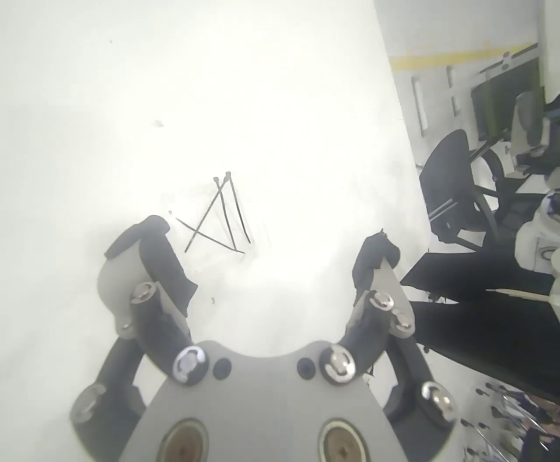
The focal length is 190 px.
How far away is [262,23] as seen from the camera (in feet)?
0.89

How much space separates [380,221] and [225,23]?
39.8cm

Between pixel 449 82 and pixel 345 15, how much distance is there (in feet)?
8.11

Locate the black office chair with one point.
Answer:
(454, 183)

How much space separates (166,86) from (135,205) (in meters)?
0.14

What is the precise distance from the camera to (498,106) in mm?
1936

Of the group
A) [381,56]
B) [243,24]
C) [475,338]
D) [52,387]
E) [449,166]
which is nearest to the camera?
[52,387]

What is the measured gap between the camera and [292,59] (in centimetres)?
29.4

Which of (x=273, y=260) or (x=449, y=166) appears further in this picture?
(x=449, y=166)

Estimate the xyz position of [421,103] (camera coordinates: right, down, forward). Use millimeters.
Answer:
(1298, -1078, 1668)

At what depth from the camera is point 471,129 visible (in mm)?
2130

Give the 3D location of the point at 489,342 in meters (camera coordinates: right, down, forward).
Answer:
(0.597, 0.307, 0.528)

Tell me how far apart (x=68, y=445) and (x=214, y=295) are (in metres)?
0.17

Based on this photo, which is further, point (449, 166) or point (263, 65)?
point (449, 166)

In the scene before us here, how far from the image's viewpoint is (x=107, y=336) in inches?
7.38

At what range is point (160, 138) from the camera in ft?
0.69

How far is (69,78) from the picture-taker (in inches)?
6.99

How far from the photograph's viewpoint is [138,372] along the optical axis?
0.651 feet
